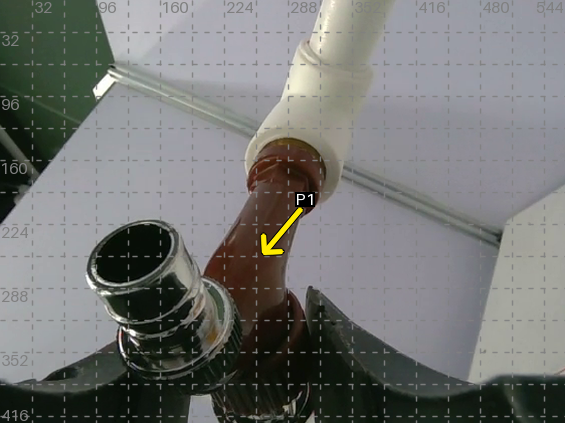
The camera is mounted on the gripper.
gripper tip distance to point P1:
1.4 inches
